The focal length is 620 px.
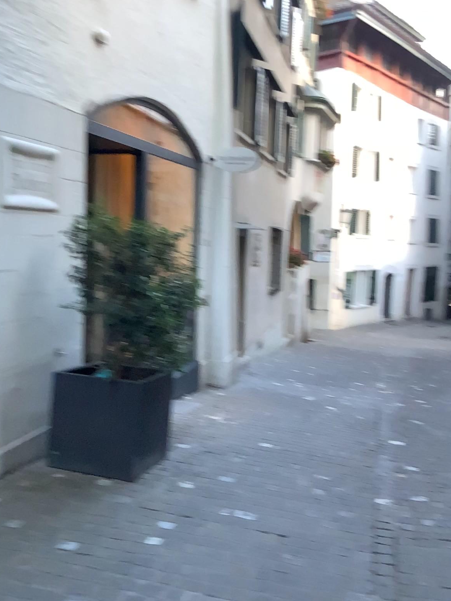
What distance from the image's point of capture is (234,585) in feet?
8.58

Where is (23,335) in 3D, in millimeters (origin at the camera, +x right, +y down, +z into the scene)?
(-1285, 224, 3899)

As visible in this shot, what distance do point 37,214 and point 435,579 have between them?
2948mm

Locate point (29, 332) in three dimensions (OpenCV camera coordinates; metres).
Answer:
(-1.25, 0.21, 3.92)

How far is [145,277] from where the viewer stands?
153 inches

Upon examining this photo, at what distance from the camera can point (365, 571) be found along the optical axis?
9.38 ft

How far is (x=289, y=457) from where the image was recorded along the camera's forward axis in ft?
15.0

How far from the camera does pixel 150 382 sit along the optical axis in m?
3.92

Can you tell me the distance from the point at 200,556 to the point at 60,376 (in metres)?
1.56

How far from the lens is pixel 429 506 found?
149 inches

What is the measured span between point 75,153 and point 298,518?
2.71 m

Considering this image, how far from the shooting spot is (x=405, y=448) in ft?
16.6

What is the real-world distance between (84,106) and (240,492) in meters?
2.72

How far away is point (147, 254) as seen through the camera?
3916mm

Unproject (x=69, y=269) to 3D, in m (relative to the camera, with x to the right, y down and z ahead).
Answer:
(-1.01, -0.20, 3.99)

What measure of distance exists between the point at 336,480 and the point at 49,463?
186 centimetres

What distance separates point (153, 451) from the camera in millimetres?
3982

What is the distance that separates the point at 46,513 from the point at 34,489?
0.34 m
